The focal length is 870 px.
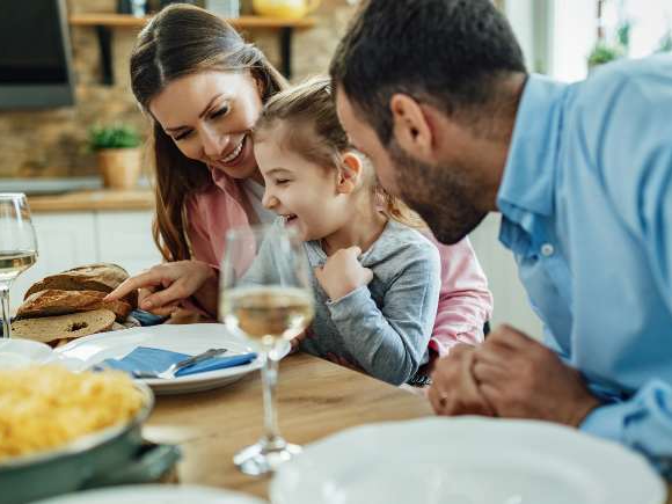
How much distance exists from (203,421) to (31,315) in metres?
0.70

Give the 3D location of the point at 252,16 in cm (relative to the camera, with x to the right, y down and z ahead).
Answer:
(-40, -113, 414)

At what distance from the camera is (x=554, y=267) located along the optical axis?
3.87 feet

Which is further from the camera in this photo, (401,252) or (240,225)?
(240,225)

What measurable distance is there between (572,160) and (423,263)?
2.08ft

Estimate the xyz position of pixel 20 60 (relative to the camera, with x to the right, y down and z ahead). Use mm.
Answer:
(-1464, -887, 4000)

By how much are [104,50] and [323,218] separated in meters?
2.72

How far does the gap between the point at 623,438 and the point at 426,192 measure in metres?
0.47

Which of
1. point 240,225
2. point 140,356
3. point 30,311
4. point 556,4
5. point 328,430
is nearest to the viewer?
point 328,430

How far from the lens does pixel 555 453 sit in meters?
0.81

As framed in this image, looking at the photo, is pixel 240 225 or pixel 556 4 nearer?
pixel 240 225

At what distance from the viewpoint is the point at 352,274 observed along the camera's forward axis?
159 cm

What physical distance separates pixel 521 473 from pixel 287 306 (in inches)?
11.0

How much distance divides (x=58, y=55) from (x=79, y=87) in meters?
0.21

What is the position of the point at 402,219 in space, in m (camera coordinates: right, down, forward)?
(0.14, -0.07, 1.84)

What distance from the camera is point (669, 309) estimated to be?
1.05m

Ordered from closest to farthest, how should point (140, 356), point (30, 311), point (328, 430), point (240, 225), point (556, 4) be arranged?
point (328, 430)
point (140, 356)
point (30, 311)
point (240, 225)
point (556, 4)

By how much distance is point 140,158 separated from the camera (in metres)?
4.11

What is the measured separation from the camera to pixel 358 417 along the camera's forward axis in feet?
3.58

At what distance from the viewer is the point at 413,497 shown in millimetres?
780

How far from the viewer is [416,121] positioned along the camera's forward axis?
118 centimetres

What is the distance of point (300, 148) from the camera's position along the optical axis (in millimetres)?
1739
